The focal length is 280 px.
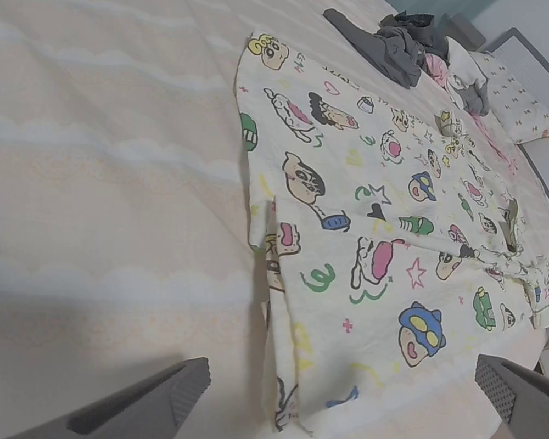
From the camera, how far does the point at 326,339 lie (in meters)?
0.129

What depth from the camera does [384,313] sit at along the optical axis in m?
0.162

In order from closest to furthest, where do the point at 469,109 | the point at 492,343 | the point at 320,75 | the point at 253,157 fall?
the point at 253,157 < the point at 492,343 < the point at 320,75 < the point at 469,109

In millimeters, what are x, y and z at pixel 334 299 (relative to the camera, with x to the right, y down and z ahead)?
(31, 42, 144)

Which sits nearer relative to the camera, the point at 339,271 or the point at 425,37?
the point at 339,271

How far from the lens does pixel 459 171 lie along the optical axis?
1.350ft

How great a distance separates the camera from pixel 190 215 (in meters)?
0.154

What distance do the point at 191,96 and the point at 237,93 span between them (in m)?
0.039

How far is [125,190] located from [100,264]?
0.041 metres

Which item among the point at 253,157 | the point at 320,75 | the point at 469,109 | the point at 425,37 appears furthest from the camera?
the point at 469,109

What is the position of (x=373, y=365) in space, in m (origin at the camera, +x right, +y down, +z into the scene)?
(0.049, 0.077, 0.132)

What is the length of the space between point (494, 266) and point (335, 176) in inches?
8.54

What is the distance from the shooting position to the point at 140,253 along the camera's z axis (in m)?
0.133

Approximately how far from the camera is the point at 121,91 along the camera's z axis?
172 mm

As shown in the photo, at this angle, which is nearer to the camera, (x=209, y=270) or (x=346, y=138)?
(x=209, y=270)

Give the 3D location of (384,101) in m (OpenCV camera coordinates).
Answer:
(0.142, -0.162, 0.348)

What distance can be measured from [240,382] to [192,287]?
0.050m

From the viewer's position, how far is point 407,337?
0.506ft

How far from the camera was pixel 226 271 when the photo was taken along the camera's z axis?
5.85 inches

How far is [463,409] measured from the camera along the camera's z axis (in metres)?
0.165

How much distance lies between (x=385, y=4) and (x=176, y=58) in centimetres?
122.4

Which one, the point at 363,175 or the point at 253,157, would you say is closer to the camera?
the point at 253,157

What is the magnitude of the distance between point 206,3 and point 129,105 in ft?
0.631
